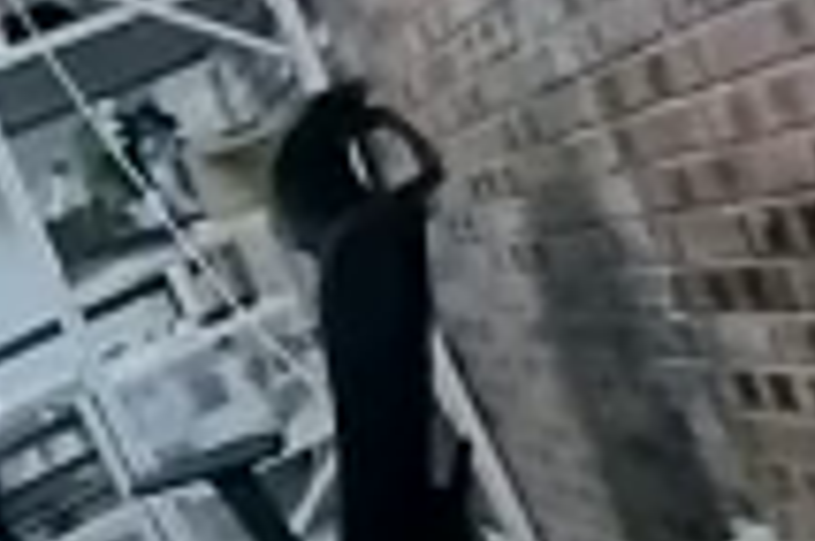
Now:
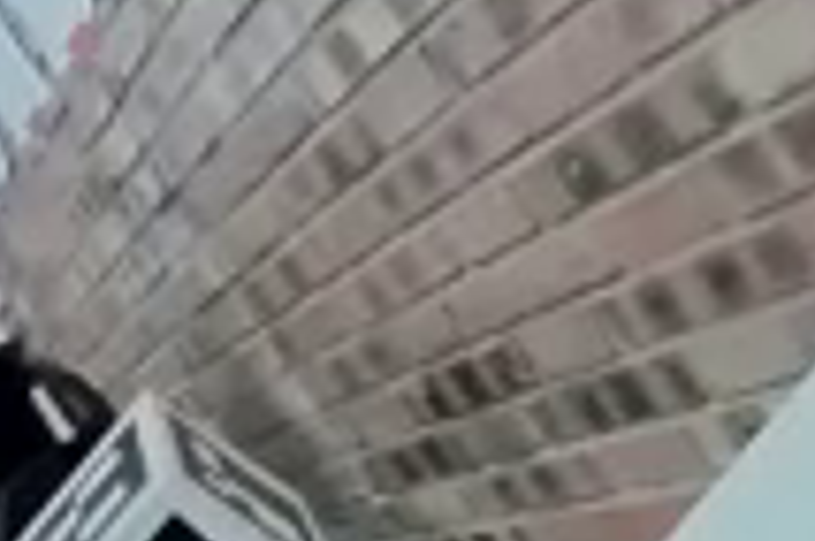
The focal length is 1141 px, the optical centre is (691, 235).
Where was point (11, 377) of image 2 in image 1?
[349, 114]
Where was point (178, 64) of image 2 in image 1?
out of view
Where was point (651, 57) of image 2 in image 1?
out of view
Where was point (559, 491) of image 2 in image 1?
out of view
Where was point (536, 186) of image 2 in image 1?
out of view
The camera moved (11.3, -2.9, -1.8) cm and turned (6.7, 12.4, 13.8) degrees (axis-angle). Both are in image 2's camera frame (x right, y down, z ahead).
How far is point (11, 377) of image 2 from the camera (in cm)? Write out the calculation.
Same point in image 1: (349, 114)
Lens distortion: too large to triangulate
Estimated depth ≈ 116.9 cm
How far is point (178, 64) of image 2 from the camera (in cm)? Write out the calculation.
Same point in image 1: out of view, so can't triangulate
Estimated depth ≈ 110.6 cm
